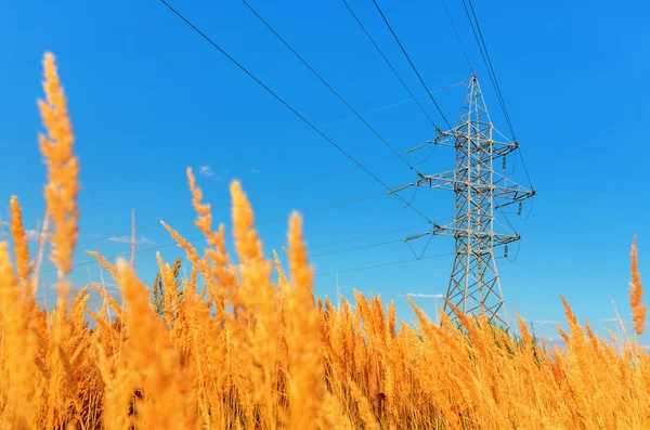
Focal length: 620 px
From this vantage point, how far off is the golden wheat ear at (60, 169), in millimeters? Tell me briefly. 503 millimeters from the camera.
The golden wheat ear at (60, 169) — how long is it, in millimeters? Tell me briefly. Maybe 180 millimeters.
